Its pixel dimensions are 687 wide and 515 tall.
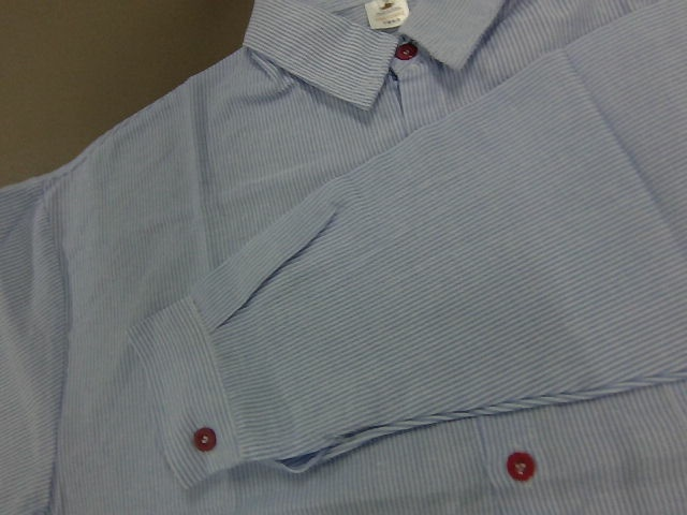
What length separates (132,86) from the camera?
0.355 metres

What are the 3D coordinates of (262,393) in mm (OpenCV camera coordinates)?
(-45, 75, 271)

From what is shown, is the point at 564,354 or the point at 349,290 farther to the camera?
the point at 349,290

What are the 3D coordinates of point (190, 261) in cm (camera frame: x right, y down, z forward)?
(-9.6, 0.3, 30.9)

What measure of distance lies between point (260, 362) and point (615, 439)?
180 millimetres

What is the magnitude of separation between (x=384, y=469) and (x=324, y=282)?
0.102 m

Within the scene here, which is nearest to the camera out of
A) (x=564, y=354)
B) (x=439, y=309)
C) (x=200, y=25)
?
(x=564, y=354)

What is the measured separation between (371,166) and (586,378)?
0.157 m

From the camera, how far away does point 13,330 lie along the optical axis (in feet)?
1.083

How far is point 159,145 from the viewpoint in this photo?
33.7 centimetres

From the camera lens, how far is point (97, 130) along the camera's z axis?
1.160 ft

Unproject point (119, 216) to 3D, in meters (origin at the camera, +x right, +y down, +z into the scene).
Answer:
(-0.150, -0.027, 0.332)

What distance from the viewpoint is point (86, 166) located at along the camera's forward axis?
1.143 feet

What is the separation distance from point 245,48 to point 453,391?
10.12 inches

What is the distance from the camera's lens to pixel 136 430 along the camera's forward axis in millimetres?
292

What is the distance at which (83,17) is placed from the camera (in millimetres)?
385

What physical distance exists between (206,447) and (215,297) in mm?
84

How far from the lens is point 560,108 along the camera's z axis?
26.6 centimetres

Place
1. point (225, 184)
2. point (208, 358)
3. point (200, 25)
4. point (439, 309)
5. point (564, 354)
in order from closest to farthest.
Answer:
point (564, 354) < point (439, 309) < point (208, 358) < point (225, 184) < point (200, 25)

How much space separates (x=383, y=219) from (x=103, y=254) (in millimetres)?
188

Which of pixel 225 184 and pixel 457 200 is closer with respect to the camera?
pixel 457 200

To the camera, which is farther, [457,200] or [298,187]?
[298,187]

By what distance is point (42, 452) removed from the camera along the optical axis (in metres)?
0.303
